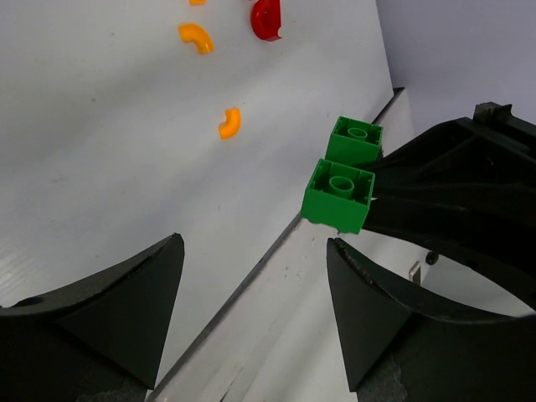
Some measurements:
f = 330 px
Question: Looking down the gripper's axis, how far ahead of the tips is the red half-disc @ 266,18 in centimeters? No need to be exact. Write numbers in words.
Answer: Thirty-six centimetres.

